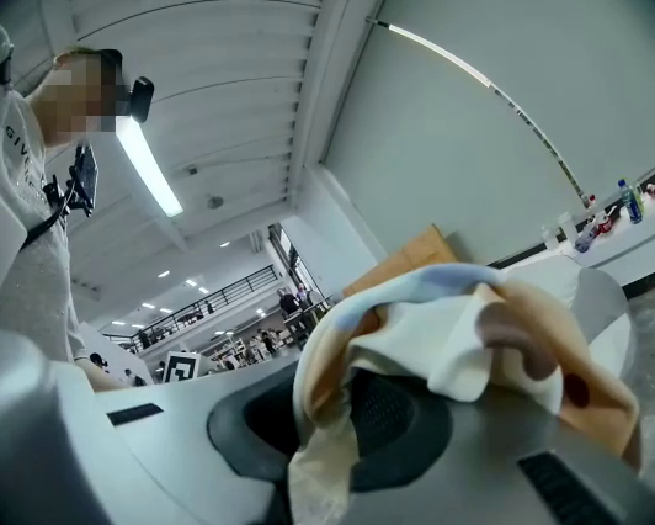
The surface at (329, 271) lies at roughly 3.65 meters from the camera.
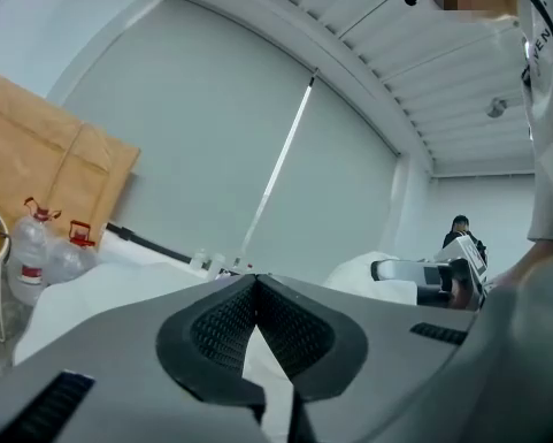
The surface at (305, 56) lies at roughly 1.47 meters from the camera.
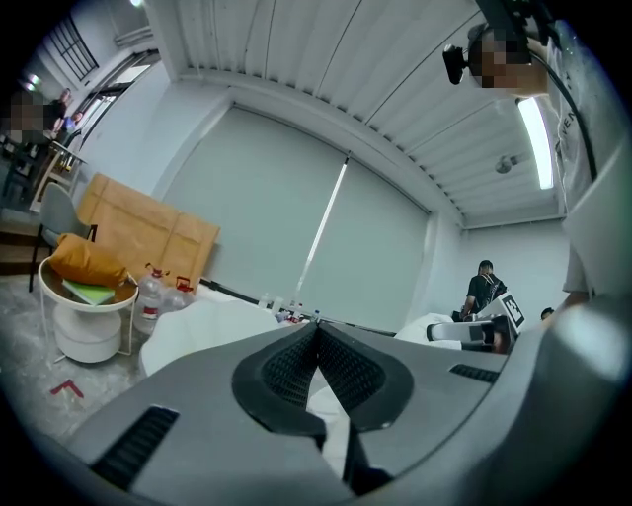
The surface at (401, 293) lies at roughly 2.17 meters from the camera.
